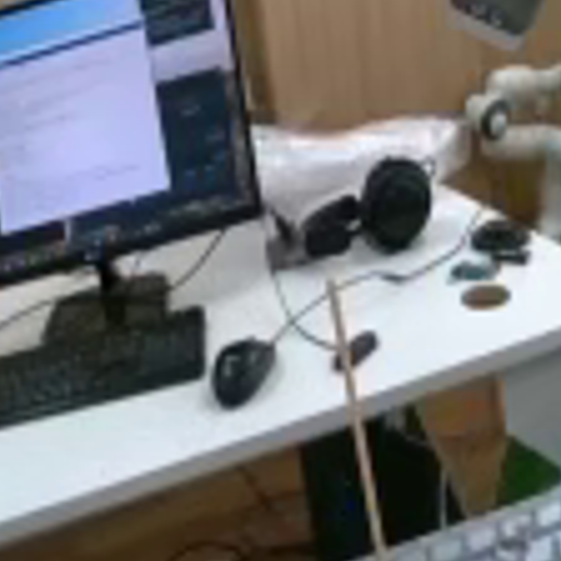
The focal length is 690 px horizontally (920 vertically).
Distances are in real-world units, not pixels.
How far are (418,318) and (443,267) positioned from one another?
0.126 m

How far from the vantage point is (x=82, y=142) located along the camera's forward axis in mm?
1005

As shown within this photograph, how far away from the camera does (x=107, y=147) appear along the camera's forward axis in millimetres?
1009

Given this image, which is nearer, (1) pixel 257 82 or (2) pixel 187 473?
(2) pixel 187 473

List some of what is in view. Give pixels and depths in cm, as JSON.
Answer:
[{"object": "desk", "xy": [222, 433], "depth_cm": 76.0}, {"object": "monitor", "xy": [77, 117], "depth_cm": 100.0}]

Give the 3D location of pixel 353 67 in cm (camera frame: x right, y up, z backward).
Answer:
(26.5, 59.8, -255.5)

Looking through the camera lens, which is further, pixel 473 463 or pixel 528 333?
pixel 473 463

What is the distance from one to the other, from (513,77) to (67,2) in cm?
201.6

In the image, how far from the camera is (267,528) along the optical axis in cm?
175.0

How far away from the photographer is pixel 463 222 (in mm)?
1104

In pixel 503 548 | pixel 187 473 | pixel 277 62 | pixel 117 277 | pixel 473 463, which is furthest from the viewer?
pixel 277 62

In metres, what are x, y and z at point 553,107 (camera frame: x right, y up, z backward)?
(1.124, 0.549, -2.967)

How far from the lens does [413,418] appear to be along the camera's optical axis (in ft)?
3.956

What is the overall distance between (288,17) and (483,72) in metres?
0.784

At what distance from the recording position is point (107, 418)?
0.823 metres

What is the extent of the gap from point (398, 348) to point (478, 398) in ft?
4.238

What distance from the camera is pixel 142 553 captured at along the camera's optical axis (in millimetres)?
1758

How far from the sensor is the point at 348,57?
2.543 m
